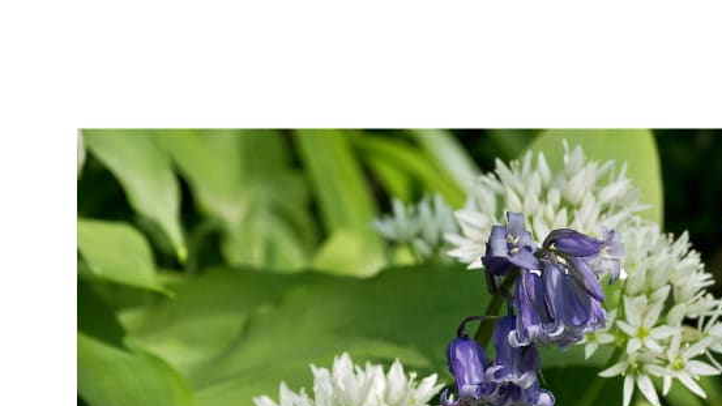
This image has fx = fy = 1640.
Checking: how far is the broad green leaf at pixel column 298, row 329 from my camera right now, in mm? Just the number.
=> 422
